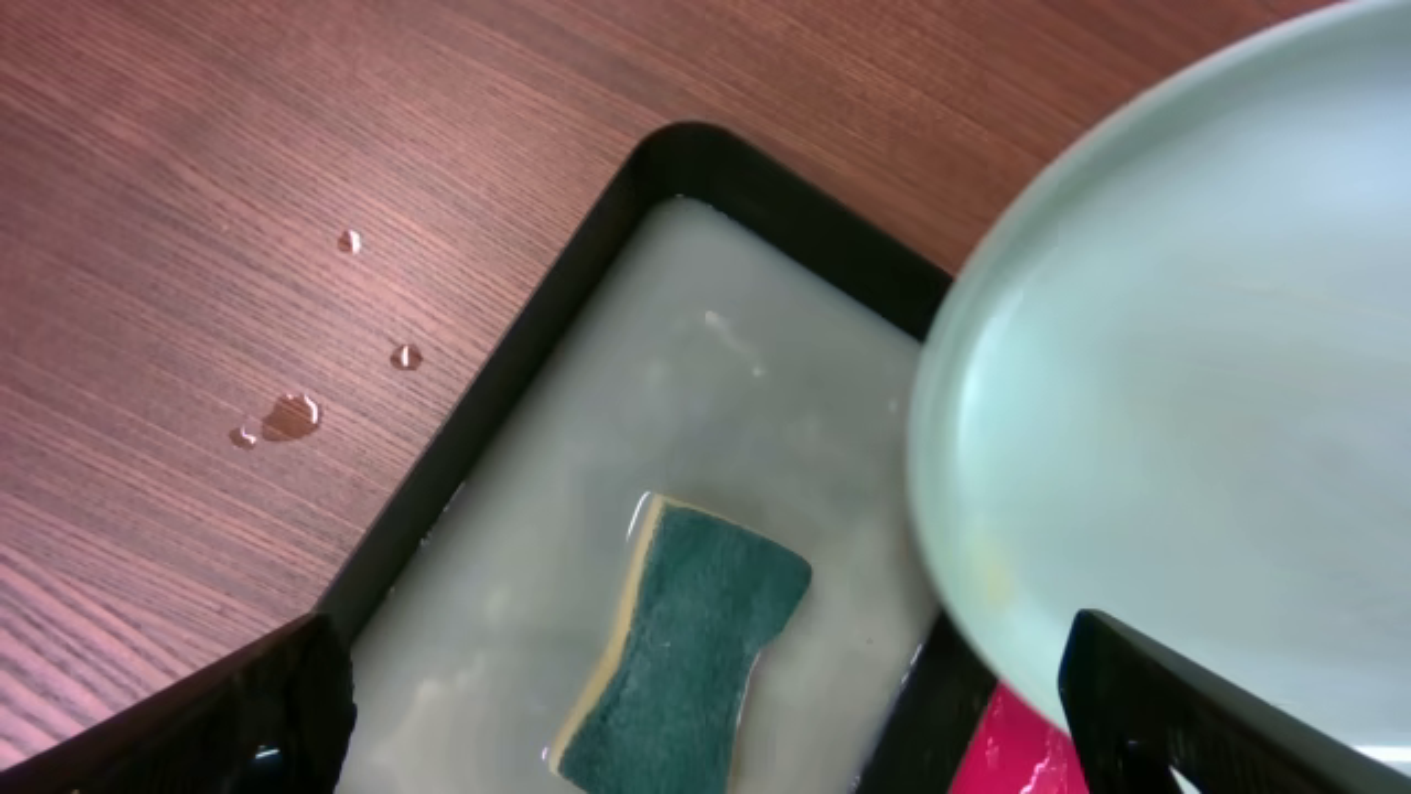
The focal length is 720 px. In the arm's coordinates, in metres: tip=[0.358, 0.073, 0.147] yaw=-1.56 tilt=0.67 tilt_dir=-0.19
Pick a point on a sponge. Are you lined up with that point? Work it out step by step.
Sponge: at (717, 583)
Where the gripper would land, going straight down: (639, 589)
Gap right in the picture: about 0.025 m
Gap up in the picture: about 0.002 m
Picture right, in the arm's axes = (cos(yaw), sin(yaw)) = (cos(-1.56), sin(-1.56)) = (0.011, -1.000)
Picture up, in the arm's axes = (-sin(yaw), cos(yaw)) = (1.000, 0.011)
Move = gap right * picture right + gap up * picture up = 0.025 * (0.011, -1.000) + 0.002 * (1.000, 0.011) = (0.002, -0.025) m
Target = tip + move = (0.358, 0.073) + (0.002, -0.025) = (0.360, 0.048) m
Distance to move = sqrt(0.002^2 + (-0.025)^2) = 0.025 m
Lined up (within 0.02 m)? 0.025 >= 0.02, so no
